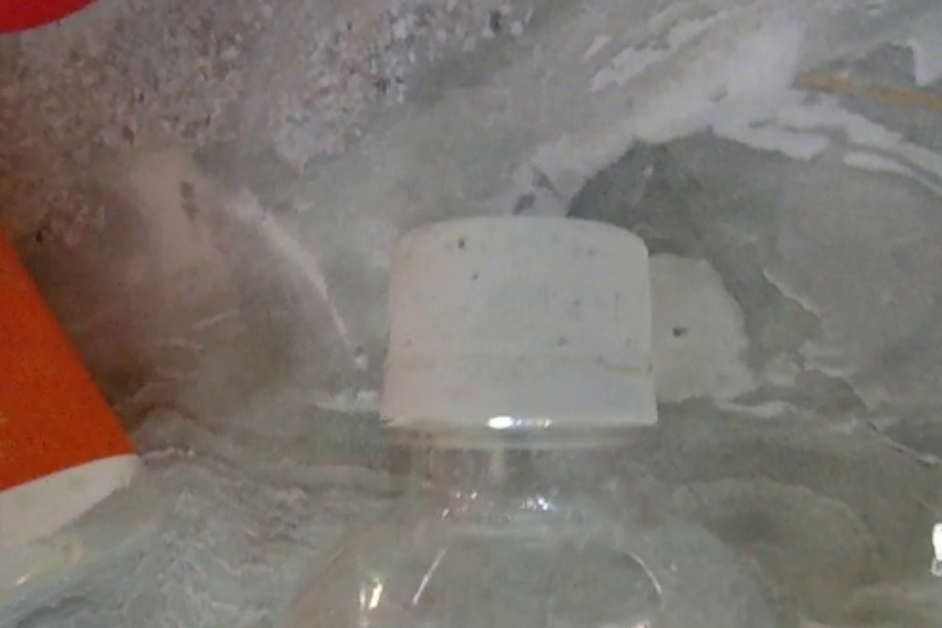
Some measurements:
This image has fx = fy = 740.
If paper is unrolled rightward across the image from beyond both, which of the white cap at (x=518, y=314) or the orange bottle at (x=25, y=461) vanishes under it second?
the white cap
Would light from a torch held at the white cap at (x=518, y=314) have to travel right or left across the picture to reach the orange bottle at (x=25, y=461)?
left
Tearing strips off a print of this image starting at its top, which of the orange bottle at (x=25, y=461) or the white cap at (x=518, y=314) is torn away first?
the white cap
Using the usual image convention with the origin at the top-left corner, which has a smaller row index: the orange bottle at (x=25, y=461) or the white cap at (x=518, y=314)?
the white cap
